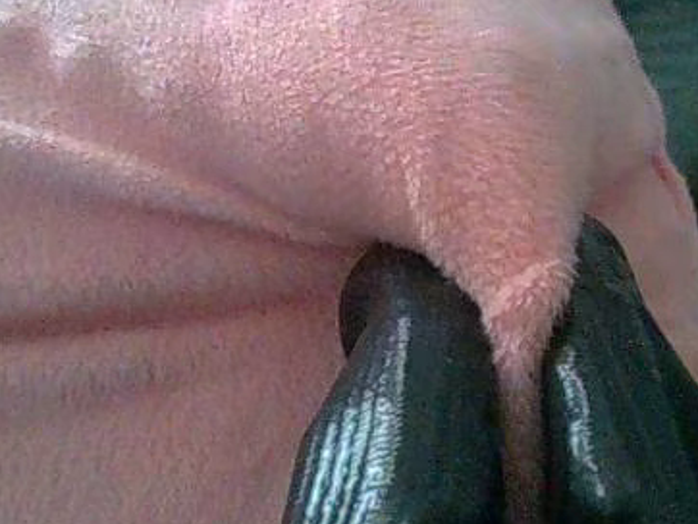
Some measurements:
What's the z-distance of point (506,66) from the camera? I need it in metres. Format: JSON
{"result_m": 0.079}

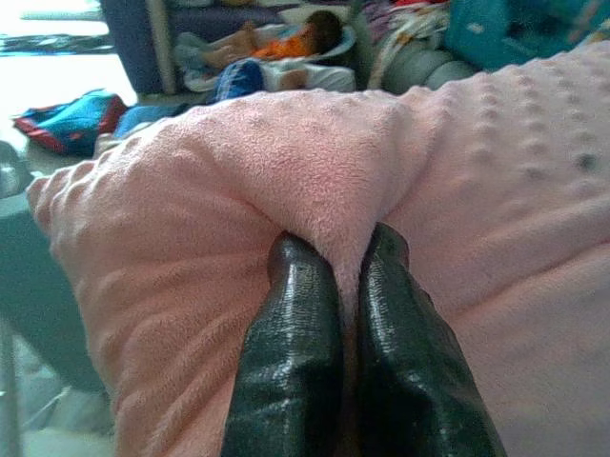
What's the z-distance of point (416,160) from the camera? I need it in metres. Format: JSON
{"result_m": 0.118}

